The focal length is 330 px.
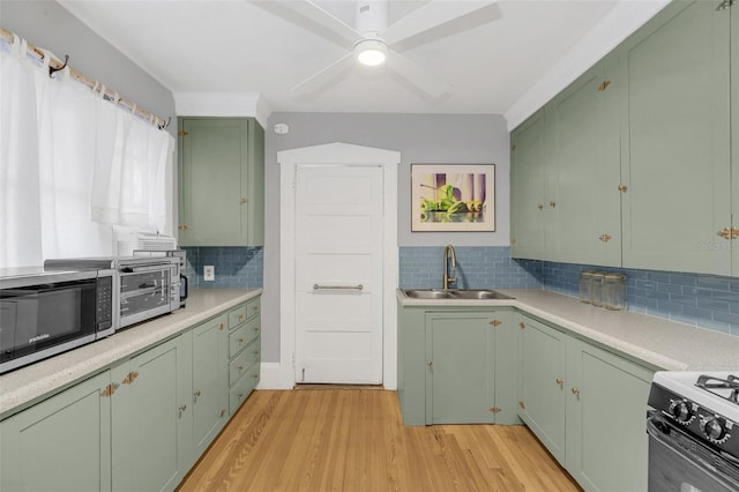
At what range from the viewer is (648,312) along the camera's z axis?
1.92 meters

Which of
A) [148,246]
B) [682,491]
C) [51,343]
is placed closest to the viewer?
[682,491]

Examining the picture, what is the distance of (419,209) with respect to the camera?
3.08 meters

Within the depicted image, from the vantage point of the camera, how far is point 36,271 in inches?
53.8

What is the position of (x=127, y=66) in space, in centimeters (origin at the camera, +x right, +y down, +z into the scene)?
(-157, -117, 215)

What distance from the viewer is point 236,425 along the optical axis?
2424 millimetres

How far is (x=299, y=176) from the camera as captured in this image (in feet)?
10.1

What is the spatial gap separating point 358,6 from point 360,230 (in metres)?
1.82

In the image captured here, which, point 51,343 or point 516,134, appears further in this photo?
point 516,134

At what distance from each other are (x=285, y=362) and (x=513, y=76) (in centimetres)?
300

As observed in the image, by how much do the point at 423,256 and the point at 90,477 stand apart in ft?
8.26

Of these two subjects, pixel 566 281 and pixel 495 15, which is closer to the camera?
pixel 495 15

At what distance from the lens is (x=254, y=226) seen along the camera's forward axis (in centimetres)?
284

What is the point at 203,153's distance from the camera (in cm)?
279

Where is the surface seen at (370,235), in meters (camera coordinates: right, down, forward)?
(0.01, -0.10, 3.07)

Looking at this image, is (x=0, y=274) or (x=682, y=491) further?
(x=0, y=274)

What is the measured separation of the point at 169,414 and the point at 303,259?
1.64 meters

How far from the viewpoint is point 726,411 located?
0.84m

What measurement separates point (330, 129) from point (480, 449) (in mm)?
2805

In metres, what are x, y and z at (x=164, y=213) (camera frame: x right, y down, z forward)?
(-1.51, -0.24, 2.43)

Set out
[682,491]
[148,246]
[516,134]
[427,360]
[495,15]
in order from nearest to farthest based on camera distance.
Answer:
1. [682,491]
2. [495,15]
3. [148,246]
4. [427,360]
5. [516,134]

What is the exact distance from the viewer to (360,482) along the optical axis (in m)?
1.88

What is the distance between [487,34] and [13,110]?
2310 millimetres
